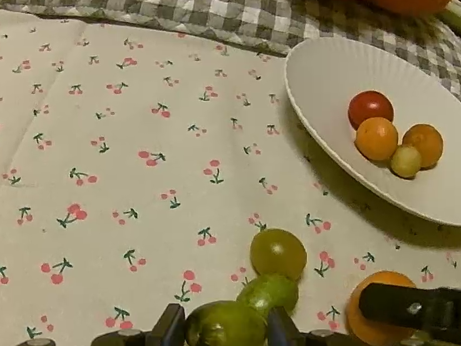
i want the white plate @ (329, 70) where the small orange @ (375, 135) is. how far left/right, up/down and forward/back in camera terms? (in meters)
right by 0.023 m, down by 0.066 m, back by 0.044 m
Is the small orange @ (375, 135) narrow enough to grasp if the fingers open to 0.07 m? Answer yes or no.
yes
